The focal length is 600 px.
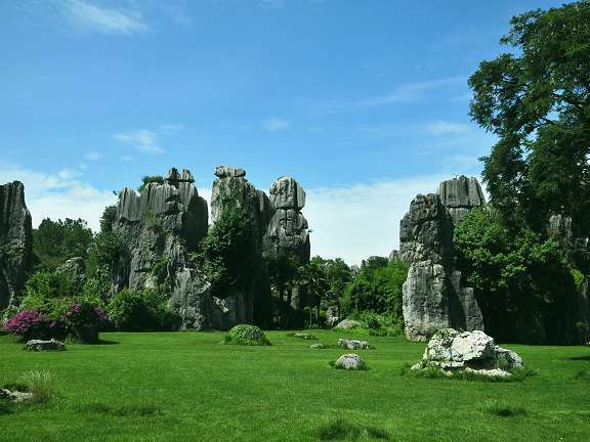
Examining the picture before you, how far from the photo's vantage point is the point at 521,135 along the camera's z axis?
27602 mm

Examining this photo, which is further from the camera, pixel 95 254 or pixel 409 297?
pixel 95 254

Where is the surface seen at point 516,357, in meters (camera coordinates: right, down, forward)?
(7.75, 4.78, 20.95)

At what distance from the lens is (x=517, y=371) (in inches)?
777

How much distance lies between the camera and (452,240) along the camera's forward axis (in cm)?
4672

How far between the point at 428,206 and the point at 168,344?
903 inches

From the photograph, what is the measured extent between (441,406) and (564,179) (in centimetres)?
1343

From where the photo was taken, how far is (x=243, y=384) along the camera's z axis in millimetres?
16883

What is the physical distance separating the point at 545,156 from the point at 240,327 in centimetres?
1925

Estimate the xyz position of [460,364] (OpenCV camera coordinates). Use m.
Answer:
(5.37, 4.67, 19.45)

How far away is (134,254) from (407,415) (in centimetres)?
5188

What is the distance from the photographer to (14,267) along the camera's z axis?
168 ft

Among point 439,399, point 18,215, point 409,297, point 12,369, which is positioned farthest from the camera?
point 18,215

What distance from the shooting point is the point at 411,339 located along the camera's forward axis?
142 ft

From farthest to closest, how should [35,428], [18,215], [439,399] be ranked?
[18,215], [439,399], [35,428]

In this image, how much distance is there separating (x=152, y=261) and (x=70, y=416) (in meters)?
49.2

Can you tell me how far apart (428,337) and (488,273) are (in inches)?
429

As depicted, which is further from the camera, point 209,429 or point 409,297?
point 409,297

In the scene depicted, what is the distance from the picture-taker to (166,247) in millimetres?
60339

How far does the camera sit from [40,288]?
138 feet

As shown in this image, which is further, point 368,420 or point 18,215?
point 18,215

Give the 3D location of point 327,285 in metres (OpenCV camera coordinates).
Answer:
(3.95, 7.98, 73.40)

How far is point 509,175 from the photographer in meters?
27.8
